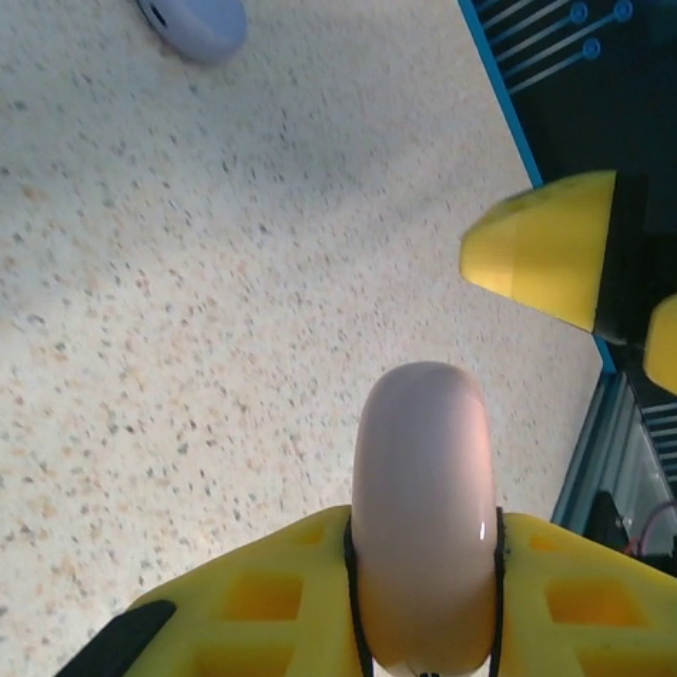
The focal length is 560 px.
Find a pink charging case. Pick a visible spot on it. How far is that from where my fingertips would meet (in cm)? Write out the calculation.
Where the fingertips would meet: at (429, 545), depth ≈ 9.3 cm
Pink charging case: at (422, 485), depth ≈ 7.1 cm
Forward = object depth - fingertip depth = 7.1 - 9.3 = -2.2 cm
Right of the fingertips ≈ -0.1 cm
Down from the fingertips ≈ -1.6 cm
Total distance = sqrt(forward^2 + right^2 + down^2) = sqrt((-2.2)^2 + (-0.1)^2 + (-1.6)^2) = 2.7 cm
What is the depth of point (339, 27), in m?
0.36
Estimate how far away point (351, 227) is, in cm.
31.9
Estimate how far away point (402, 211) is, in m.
0.37
